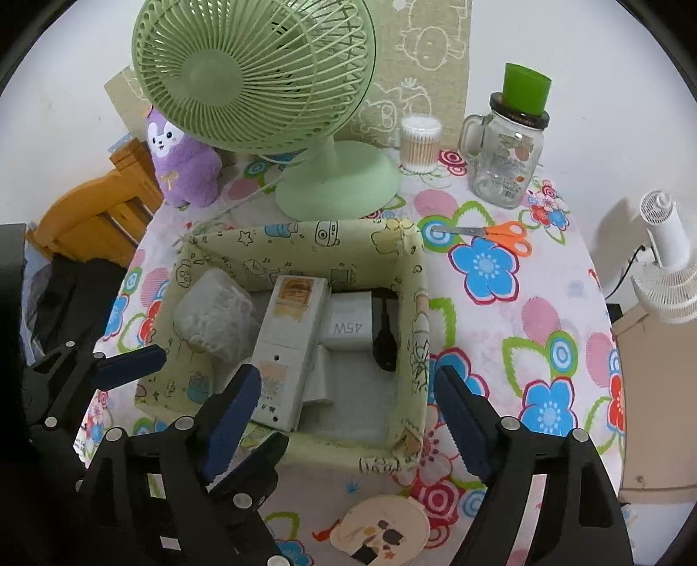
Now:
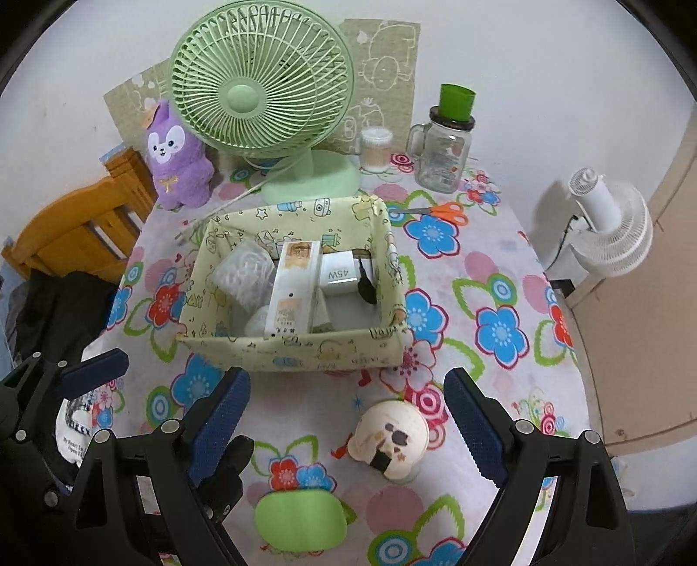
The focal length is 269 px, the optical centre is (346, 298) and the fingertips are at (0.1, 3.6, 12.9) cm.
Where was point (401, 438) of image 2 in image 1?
[394, 537]
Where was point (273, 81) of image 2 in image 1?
[252, 53]
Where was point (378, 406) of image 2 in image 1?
[375, 499]
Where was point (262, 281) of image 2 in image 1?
[246, 326]
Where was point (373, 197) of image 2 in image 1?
[405, 223]
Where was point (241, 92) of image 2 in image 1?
[208, 70]
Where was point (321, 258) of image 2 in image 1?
[327, 302]
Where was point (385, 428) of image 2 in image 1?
[378, 525]
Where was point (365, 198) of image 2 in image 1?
[391, 225]
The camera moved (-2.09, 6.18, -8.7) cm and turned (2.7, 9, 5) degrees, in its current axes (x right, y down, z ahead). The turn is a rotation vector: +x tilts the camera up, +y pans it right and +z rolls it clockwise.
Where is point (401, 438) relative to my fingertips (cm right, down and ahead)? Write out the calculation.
Match in image 1: (394, 537)
Lens distortion: too large to triangulate
Estimated depth ≈ 23.4 cm
Right of the camera ≈ 5.4 cm
Down from the camera ≈ 13.8 cm
From the fingertips = (right, down, depth) − fingertips = (5.4, 13.8, 23.4) − (0.1, 3.6, 12.9) = (5.3, 10.2, 10.5) cm
Between the fingers? no
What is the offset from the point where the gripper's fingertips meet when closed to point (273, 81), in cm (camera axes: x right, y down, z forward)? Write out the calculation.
Match in image 1: (252, 53)
Lens distortion: too large to triangulate
Estimated depth ≈ 18.4 cm
Right of the camera ≈ -6.9 cm
Down from the camera ≈ -20.4 cm
From the fingertips = (right, down, depth) − fingertips = (-6.9, -20.4, 18.4) − (0.1, 3.6, 12.9) = (-7.0, -24.0, 5.5) cm
Between the fingers? no
